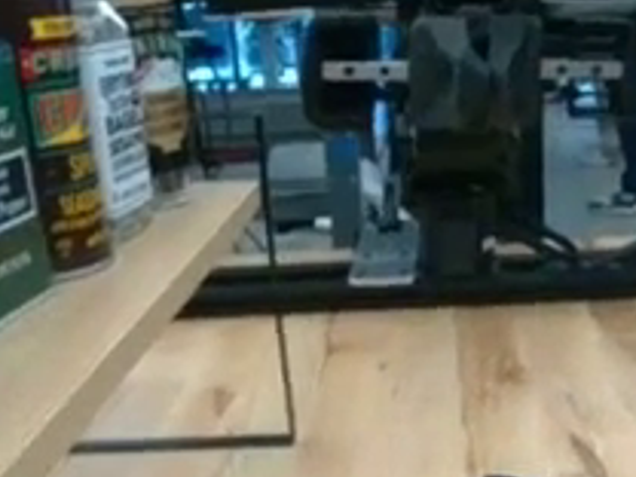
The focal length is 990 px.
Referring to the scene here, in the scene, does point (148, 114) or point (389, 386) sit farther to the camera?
point (389, 386)

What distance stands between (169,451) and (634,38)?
379mm

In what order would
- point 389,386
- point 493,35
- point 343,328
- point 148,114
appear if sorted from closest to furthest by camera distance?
point 148,114 → point 493,35 → point 389,386 → point 343,328

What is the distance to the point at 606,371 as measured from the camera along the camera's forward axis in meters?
0.59

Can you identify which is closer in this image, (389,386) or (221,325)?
(389,386)

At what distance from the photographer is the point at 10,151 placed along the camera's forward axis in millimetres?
326

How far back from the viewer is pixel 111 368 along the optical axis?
293 mm

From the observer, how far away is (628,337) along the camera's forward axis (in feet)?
2.12

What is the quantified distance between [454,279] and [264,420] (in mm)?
261

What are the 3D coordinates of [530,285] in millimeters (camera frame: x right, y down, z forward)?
(162, 37, 745)

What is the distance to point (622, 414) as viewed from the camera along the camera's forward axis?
1.710 ft

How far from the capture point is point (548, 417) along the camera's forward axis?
0.52 m

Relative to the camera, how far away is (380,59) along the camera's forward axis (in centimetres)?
58.4

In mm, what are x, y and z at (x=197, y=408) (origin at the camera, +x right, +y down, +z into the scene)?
(-68, 98, 566)

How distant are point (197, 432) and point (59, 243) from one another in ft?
0.67

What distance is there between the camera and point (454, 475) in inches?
18.19

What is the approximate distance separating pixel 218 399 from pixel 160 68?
208 millimetres

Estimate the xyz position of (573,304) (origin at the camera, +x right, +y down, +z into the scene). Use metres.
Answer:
(0.194, 0.050, 0.739)

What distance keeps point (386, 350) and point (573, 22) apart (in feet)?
0.77

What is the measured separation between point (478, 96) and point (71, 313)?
0.29 meters

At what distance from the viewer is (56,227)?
1.171 feet

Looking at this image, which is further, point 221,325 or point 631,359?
point 221,325

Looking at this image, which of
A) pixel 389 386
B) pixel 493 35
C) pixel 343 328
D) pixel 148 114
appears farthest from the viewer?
pixel 343 328
